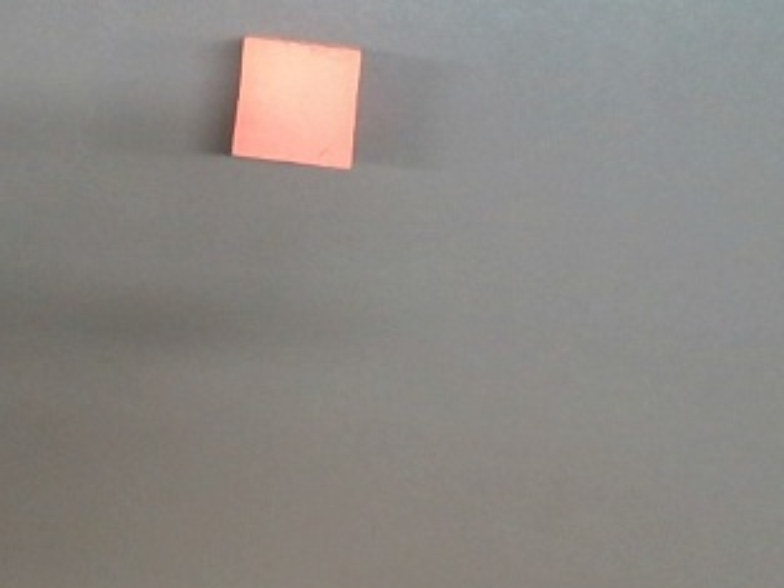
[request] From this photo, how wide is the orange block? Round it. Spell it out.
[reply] six centimetres
